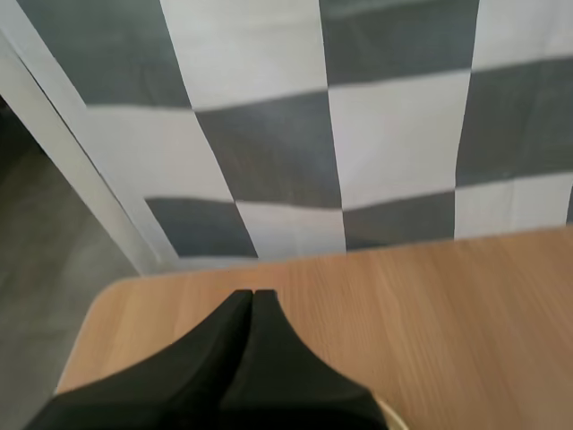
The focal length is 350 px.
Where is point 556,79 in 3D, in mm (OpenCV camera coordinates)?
(292, -149, 381)

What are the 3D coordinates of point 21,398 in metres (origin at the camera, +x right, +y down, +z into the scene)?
(-0.966, 0.655, 1.230)

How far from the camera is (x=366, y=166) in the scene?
452 millimetres

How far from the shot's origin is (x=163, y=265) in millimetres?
641

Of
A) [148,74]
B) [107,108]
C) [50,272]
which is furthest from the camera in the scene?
[50,272]

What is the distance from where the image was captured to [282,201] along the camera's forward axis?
491mm

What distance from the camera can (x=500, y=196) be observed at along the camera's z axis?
1.564 feet

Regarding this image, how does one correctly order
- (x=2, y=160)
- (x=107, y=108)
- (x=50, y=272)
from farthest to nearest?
(x=2, y=160) → (x=50, y=272) → (x=107, y=108)

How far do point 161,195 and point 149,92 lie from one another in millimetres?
166

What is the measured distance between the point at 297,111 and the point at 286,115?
1.4 centimetres

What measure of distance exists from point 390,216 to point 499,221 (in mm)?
159

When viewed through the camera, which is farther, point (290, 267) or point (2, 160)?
point (2, 160)

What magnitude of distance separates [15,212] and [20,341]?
38.07 inches

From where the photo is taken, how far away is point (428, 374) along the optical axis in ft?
1.26

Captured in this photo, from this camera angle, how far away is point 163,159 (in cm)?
47.3

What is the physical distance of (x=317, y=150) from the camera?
44.2 centimetres

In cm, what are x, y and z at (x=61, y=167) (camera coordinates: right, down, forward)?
(-32.1, -6.4, 47.8)

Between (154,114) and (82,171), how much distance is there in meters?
0.16

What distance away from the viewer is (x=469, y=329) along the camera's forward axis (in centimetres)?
41.2

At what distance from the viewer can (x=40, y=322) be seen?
144.7 cm

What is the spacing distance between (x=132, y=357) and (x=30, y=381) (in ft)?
3.90

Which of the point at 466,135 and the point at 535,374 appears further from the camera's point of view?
the point at 466,135

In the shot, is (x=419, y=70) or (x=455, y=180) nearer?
(x=419, y=70)
